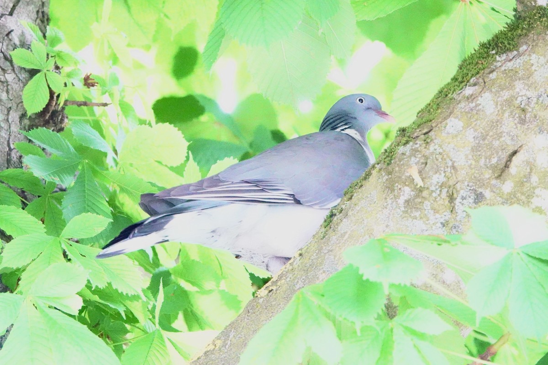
Q: i need the depth for the pigeon located at [263, 194]
Measure in m.
A: 0.952 meters
Q: Ranking point [421, 153] and point [448, 54] by distance from the camera, which comes out farther?
A: point [448, 54]
Q: Measure how far point [208, 255] and the pigeon located at [263, 194] are from each other. Measure in m.
A: 0.159 meters
Q: How far from the camera would you say point [208, 255] is in m?
A: 1.066 meters
Q: Depth of point [220, 214] from the viewer in m?
A: 0.948 meters
